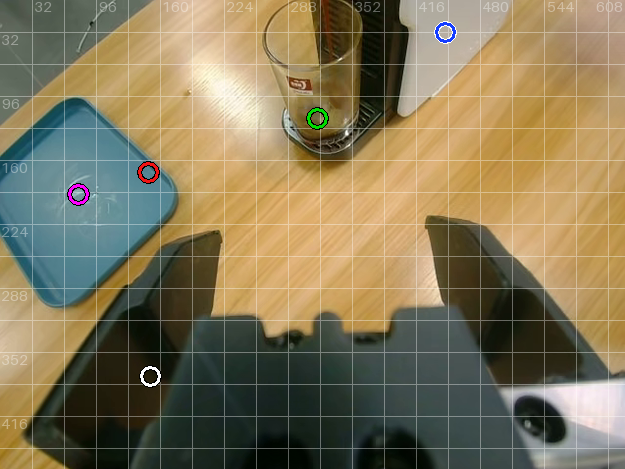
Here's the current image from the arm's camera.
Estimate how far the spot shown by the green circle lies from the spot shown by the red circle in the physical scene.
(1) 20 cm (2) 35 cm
1
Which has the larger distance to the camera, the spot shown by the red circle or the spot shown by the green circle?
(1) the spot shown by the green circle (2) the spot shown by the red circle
2
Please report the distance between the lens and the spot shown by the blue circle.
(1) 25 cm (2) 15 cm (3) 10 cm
1
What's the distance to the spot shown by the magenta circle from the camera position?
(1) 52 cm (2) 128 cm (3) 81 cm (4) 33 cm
4
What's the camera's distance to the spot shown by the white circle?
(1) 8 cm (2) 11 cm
1
